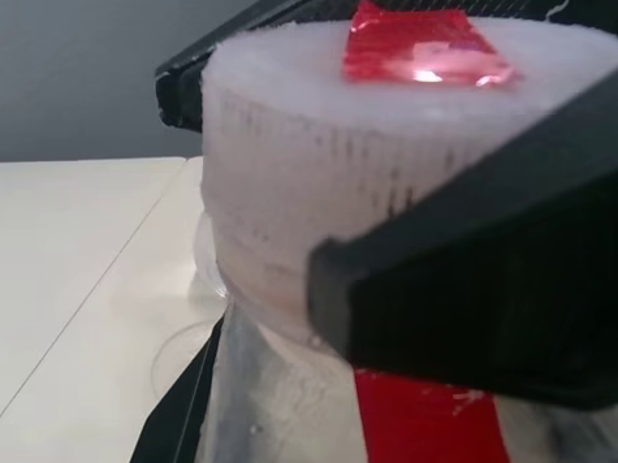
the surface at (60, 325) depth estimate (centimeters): 31.8
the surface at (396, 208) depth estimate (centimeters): 5.5
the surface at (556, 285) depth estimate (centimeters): 4.3
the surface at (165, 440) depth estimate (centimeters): 6.2
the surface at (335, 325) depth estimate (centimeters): 4.9
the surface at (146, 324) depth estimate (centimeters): 31.2
